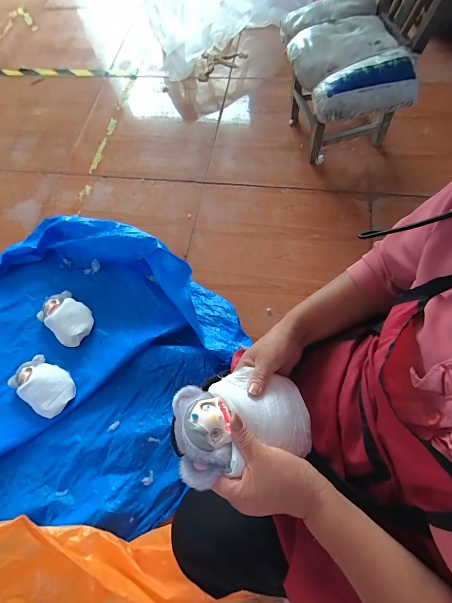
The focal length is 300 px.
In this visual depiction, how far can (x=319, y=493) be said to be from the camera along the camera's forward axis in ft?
1.037

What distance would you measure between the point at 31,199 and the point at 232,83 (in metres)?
1.016

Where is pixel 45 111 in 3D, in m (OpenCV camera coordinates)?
(-0.792, -0.833, 1.330)

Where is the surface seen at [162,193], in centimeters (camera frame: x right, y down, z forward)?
(-24.0, -40.6, 114.5)

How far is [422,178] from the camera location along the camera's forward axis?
1.061 meters

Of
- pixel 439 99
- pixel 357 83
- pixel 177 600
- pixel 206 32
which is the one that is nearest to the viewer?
pixel 177 600

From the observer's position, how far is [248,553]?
401 millimetres

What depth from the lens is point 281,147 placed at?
117.8 centimetres

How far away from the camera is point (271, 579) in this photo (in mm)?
395

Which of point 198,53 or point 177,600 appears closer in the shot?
point 177,600

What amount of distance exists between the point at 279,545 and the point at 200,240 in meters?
0.833

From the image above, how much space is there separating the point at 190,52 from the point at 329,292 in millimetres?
1452

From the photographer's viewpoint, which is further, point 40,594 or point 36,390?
point 36,390

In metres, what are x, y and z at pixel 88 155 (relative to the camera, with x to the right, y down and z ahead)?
(-0.560, -0.591, 1.232)

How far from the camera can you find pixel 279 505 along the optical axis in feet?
1.050

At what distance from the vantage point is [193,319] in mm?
817

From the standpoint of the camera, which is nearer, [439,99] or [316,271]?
[316,271]

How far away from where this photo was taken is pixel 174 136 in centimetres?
127.0

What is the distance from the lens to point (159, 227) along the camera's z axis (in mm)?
1066

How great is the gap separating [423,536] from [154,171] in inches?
49.33

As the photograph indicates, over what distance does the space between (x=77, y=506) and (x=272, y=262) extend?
857 millimetres

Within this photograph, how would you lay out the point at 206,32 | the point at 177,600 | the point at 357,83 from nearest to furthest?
the point at 177,600, the point at 357,83, the point at 206,32

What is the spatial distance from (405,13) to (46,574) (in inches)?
62.83
